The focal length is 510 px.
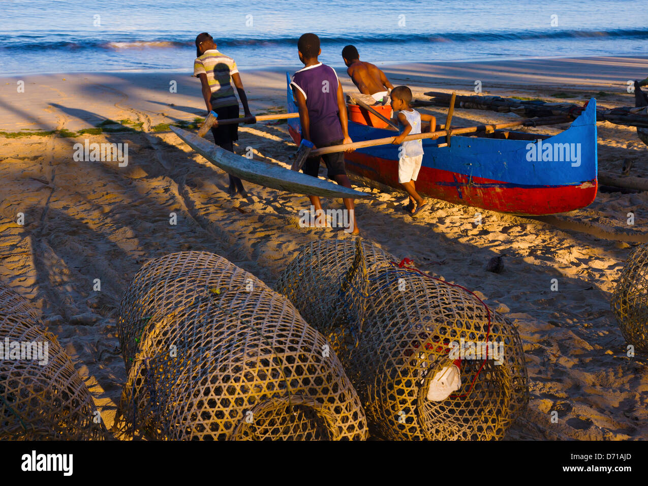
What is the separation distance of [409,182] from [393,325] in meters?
4.22

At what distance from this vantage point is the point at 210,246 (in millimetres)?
6018

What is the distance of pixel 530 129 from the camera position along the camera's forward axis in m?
9.92

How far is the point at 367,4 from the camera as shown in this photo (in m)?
41.3

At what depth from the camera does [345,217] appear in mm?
6616

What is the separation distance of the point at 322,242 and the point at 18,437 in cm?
224

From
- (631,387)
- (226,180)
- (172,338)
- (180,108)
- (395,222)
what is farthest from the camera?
(180,108)

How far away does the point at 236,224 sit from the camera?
21.5 feet

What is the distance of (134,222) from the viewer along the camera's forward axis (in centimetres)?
658

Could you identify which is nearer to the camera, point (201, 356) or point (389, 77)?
point (201, 356)

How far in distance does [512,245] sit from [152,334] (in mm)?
4425

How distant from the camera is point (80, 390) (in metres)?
2.64

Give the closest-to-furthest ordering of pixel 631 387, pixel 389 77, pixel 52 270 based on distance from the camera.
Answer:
pixel 631 387 < pixel 52 270 < pixel 389 77

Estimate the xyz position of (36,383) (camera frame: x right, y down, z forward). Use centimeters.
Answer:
(-135, 66, 242)

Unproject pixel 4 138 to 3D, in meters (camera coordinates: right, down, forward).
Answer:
(-5.88, -1.92, 9.52)

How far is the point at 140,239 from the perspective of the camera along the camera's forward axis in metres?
6.15

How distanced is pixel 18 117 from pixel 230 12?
28.8 meters

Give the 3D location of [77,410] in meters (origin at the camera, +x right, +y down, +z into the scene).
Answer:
(-1.22, 0.83, 2.55)

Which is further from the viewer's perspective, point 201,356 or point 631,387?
point 631,387

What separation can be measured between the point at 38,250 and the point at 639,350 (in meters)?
6.00

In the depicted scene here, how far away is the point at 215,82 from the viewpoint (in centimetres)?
719

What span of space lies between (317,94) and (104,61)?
18.8 metres
